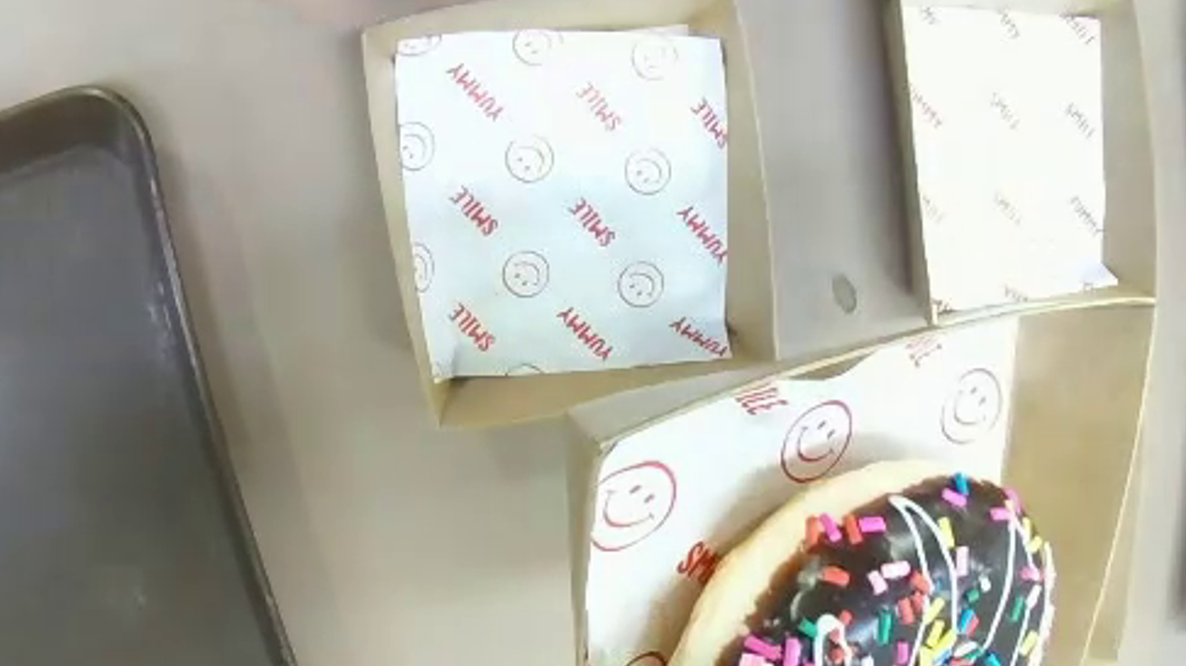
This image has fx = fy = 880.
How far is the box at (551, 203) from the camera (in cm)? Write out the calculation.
Actual span ~ 14.1 cm
Opposite edges: (390, 230), (763, 168)
Span in pixels = sqrt((763 - 390)**2 + (230 - 168)**2) = 378 px
Depth = focal length * actual span / span in pixels = 880 * 14.1 / 378 = 32.8 cm
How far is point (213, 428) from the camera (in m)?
0.327
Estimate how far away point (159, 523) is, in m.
0.336
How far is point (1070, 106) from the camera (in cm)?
33.4
